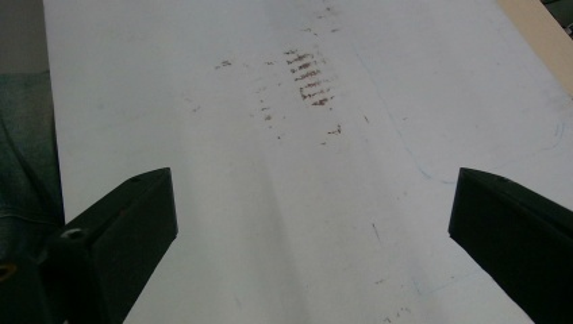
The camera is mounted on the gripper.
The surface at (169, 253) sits 9.1 inches from the camera.
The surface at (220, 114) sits 10.9 inches from the camera.
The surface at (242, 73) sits 11.6 inches from the camera.
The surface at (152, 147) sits 10.2 inches from the camera.
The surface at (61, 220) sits 14.9 inches from the camera.
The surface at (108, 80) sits 11.0 inches from the camera.
